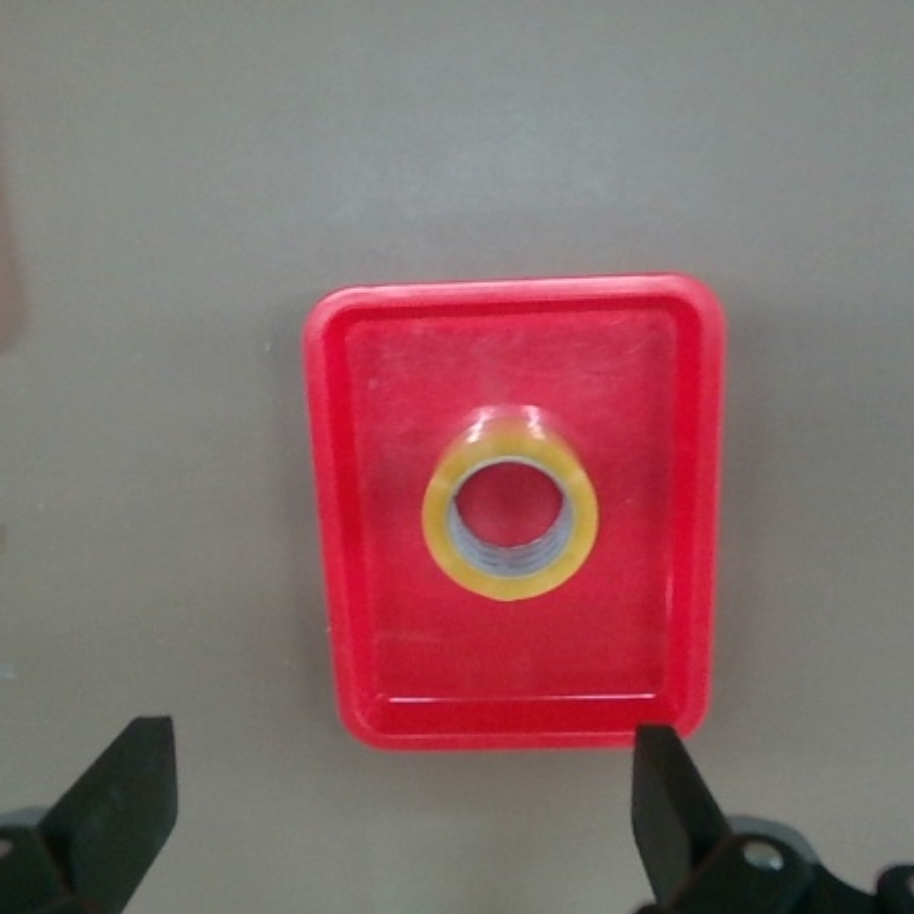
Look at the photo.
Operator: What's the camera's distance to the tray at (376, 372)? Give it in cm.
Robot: ~52.7 centimeters.
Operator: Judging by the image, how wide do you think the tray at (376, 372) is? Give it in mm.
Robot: ~267 millimeters.
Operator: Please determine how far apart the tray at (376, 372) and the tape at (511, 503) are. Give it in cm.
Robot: ~13.0 centimeters.
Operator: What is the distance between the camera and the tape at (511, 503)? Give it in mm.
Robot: ~548 millimeters.
